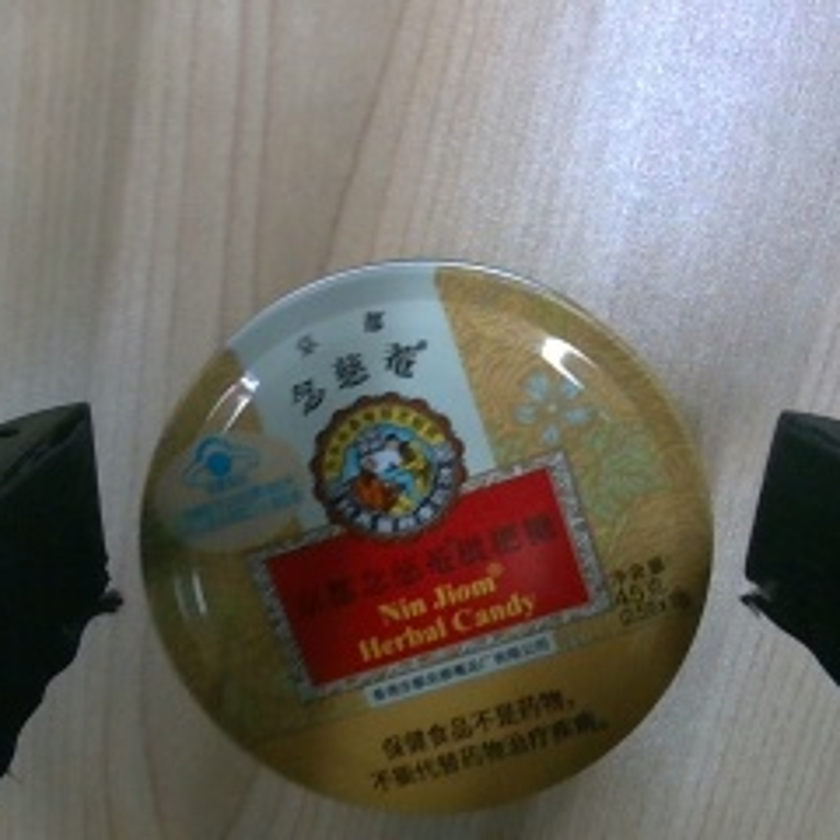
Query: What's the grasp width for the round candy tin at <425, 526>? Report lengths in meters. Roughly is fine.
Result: Something like 0.07 meters.
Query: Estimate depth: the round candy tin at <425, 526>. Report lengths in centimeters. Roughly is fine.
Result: Maybe 9 centimeters.
